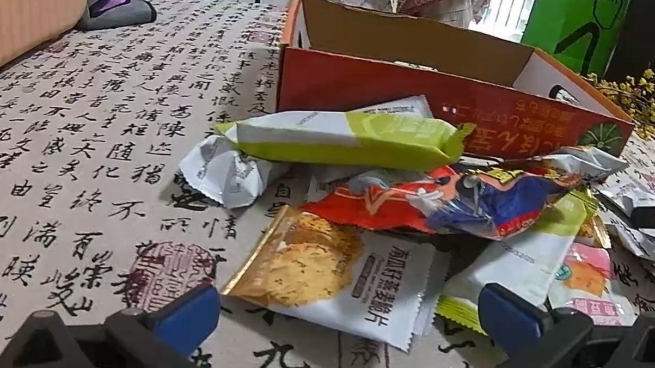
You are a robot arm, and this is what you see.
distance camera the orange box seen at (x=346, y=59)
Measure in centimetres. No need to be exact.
26 centimetres.
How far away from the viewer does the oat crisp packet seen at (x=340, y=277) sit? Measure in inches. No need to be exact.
7 inches.
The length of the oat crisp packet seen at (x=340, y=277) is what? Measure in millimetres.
87 millimetres.
